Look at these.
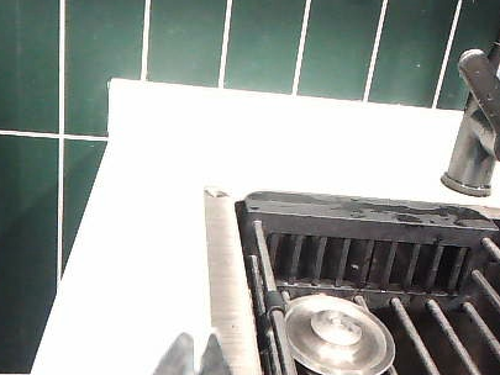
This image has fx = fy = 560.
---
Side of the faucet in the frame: right.
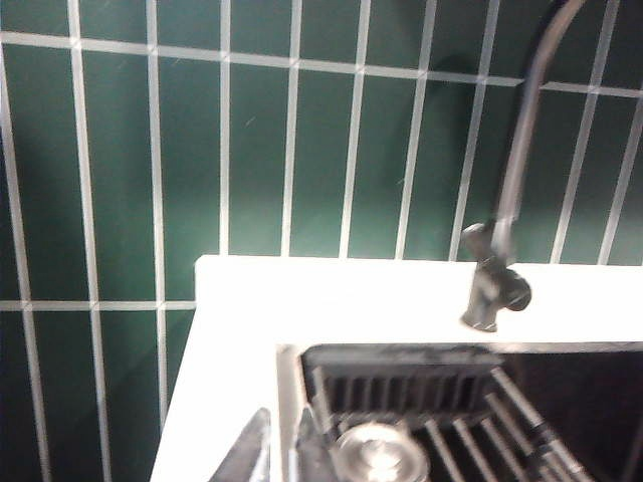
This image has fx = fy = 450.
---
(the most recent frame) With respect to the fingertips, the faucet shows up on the right side of the frame.
